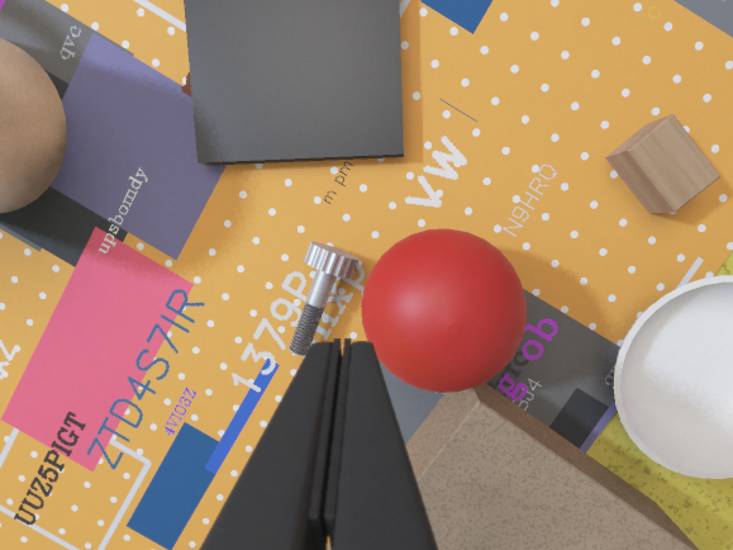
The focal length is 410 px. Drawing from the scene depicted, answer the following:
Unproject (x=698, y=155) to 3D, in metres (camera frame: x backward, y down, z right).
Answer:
(-0.165, -0.050, 0.139)

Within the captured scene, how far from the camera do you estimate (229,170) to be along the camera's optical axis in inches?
7.93

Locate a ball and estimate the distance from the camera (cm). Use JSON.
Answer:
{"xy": [443, 311], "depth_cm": 13.6}

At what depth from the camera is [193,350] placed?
0.215m

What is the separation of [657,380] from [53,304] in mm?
307

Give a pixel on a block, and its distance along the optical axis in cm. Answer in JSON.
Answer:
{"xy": [662, 166], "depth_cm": 16.7}

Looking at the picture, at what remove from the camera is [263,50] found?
0.184 meters

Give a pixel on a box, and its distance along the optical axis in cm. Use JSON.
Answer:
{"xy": [531, 499], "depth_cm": 17.1}

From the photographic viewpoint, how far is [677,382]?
194 millimetres

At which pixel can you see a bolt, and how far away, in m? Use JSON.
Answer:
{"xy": [320, 290], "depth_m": 0.188}

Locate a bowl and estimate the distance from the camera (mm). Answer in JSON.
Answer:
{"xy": [723, 377], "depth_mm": 192}

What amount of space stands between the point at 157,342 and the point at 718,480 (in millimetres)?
299

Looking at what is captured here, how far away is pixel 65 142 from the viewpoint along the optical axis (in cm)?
20.5

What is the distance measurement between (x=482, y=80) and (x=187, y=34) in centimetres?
13.6

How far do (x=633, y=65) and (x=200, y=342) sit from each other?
24.8 cm

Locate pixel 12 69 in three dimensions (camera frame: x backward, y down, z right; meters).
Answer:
(-0.181, -0.089, -0.153)

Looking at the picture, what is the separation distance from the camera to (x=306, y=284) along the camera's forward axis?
0.206m

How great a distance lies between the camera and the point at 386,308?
14.5cm

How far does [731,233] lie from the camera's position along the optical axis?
187mm

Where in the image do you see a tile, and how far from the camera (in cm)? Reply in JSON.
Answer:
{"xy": [294, 63], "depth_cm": 18.4}
